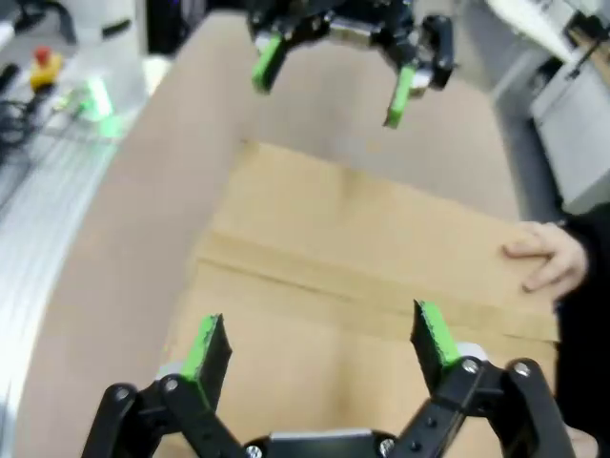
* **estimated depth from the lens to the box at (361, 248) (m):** 0.272
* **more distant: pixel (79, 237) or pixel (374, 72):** pixel (374, 72)
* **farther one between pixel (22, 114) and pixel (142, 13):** pixel (142, 13)
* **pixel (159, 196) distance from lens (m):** 0.370
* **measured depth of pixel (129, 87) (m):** 0.546
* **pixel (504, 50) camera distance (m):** 2.773
